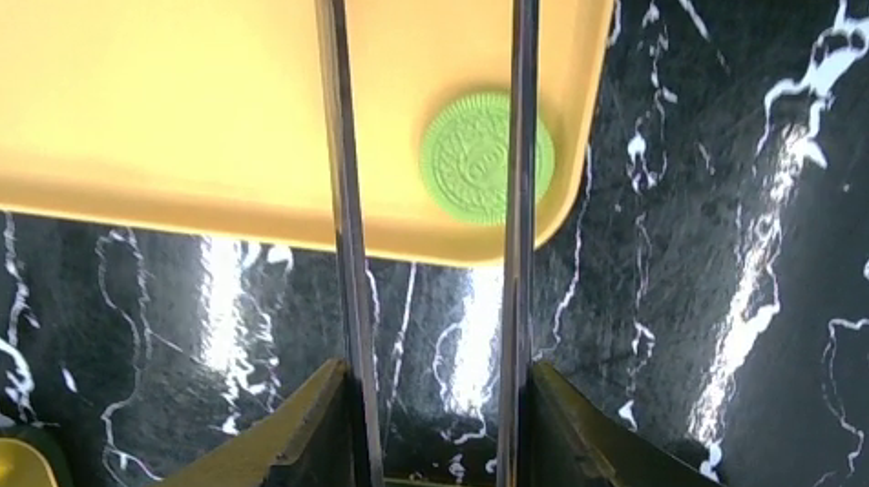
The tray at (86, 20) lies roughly 7 inches from the fingertips.
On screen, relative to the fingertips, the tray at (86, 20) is higher.
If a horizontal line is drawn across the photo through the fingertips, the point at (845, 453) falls below it.
